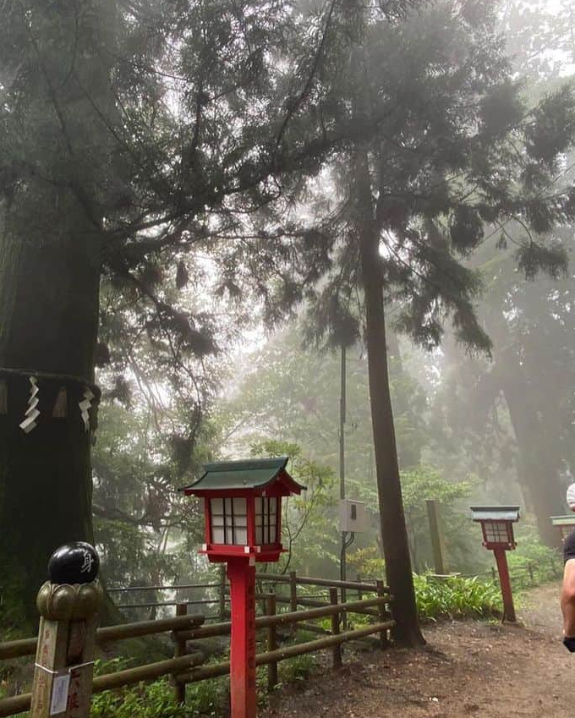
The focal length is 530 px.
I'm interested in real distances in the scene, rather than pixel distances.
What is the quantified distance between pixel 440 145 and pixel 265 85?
317 centimetres

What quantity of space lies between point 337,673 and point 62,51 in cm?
704

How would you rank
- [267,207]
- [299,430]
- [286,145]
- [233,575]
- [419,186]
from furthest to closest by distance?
[299,430], [419,186], [267,207], [286,145], [233,575]

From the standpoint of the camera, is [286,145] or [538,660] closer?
[286,145]

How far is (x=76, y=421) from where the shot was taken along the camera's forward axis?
19.4ft

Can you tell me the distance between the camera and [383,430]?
25.6 feet

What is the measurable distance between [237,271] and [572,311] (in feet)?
73.4

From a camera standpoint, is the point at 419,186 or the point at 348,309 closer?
the point at 419,186

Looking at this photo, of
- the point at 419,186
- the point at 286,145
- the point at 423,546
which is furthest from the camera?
the point at 423,546

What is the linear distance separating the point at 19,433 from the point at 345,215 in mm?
5691

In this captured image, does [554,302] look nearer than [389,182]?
No

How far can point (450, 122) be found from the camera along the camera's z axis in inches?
293

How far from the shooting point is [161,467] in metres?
10.1

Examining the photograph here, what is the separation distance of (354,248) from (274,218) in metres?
2.27

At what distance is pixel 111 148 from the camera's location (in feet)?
16.4

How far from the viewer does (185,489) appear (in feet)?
13.1

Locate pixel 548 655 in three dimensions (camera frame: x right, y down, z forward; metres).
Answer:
(3.40, 3.89, 7.34)

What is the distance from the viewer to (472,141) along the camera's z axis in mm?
7548

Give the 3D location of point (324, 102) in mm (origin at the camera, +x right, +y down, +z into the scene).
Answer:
(357, -2587, 5307)

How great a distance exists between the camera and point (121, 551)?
10235 millimetres

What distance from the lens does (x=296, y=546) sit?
14.2m

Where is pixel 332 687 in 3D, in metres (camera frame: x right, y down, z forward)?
(0.44, 3.32, 5.53)

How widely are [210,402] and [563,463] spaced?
2064 centimetres
